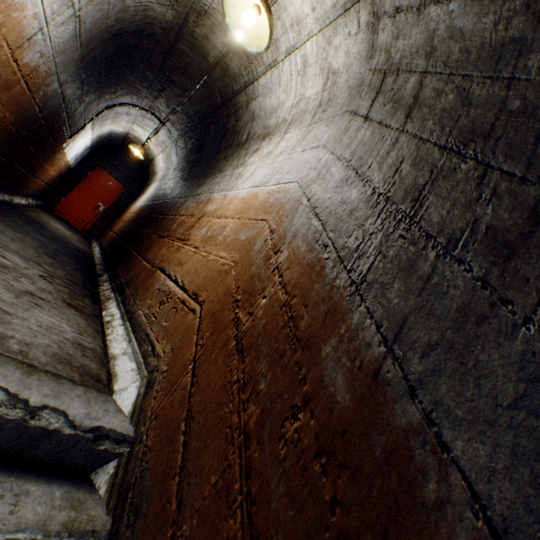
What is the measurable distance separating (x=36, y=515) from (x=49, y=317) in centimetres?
121

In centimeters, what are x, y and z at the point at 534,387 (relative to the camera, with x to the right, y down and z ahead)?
(50, 22, 51)

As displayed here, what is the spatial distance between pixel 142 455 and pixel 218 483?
473 mm

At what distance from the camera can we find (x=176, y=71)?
3938mm

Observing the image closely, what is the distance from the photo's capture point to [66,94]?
3.31 metres

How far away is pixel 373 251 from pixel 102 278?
3.73 meters

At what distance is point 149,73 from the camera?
415 cm

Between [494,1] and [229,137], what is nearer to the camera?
[494,1]

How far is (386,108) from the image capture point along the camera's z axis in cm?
150

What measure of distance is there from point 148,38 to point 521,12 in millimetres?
3853

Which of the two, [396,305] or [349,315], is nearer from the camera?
[396,305]

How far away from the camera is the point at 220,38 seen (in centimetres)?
304

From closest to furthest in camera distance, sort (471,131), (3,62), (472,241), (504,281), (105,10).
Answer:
(504,281)
(472,241)
(471,131)
(3,62)
(105,10)

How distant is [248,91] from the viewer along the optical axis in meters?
3.25

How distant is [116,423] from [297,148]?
2071mm

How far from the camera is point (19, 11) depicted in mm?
1696

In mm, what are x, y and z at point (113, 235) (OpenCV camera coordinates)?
(-3673, -802, 6336)

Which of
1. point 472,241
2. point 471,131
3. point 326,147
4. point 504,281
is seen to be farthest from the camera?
point 326,147

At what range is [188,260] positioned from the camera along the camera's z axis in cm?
212

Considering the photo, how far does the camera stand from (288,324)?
1.02m

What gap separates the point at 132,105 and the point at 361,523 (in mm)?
6792

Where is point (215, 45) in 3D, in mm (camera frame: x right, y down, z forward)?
(-639, -2632, 3172)

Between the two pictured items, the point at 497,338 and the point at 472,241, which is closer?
the point at 497,338
